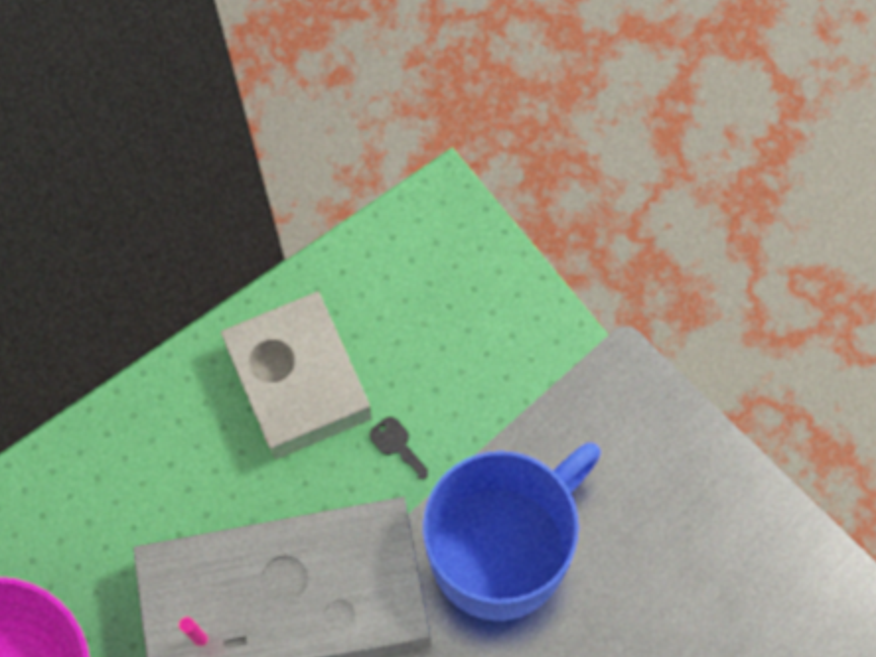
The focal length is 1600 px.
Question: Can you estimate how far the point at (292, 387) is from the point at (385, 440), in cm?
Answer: about 6.1 cm

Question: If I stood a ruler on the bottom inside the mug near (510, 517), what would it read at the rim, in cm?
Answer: about 6.3 cm

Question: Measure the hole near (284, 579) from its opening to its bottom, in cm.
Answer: about 0.4 cm

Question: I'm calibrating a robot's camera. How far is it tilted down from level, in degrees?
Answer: about 69 degrees

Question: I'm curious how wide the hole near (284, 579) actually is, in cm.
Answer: about 2.5 cm

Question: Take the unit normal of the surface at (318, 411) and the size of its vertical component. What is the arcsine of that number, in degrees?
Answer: about 90 degrees

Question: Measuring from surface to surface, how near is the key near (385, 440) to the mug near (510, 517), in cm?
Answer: about 2.1 cm

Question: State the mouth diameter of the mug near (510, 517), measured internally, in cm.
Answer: about 7.7 cm

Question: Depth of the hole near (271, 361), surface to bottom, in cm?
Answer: about 1.9 cm

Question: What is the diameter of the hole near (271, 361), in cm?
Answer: about 2.6 cm

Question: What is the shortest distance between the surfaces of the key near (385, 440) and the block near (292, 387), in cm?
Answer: about 0.4 cm

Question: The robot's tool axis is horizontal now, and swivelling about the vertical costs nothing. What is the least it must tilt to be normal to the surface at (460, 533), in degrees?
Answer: about 90 degrees

